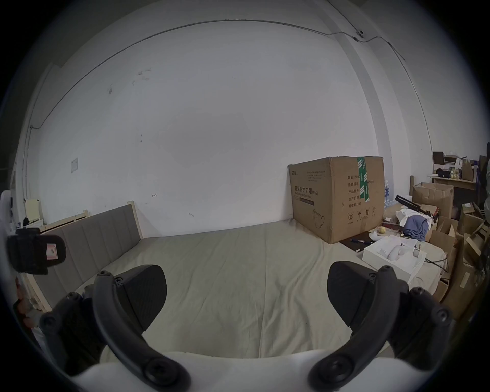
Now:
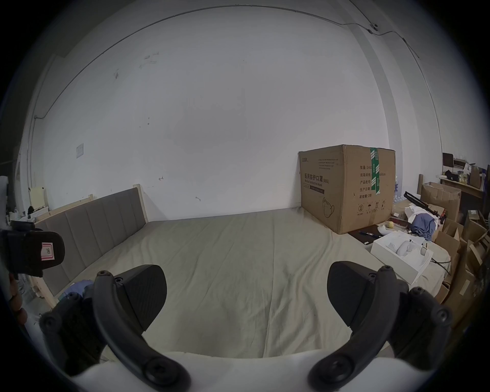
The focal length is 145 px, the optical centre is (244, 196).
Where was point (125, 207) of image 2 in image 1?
[120, 223]
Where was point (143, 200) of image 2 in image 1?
[137, 217]
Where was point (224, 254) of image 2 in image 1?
[218, 269]
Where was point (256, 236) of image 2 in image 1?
[248, 251]
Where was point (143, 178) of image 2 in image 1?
[137, 195]
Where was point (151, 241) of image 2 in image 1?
[146, 258]
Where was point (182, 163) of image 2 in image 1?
[174, 180]
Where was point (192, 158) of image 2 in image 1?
[184, 175]
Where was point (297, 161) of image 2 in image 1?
[287, 174]
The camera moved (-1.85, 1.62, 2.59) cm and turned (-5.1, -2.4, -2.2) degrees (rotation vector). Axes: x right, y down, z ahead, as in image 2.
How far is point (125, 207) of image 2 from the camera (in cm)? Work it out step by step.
Same point in image 1: (120, 223)
Lens distortion: too large to triangulate
Depth ≈ 93.5 cm
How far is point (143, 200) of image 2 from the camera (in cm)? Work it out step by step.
Same point in image 1: (137, 217)
Lens distortion: too large to triangulate
Depth ≈ 121.4 cm
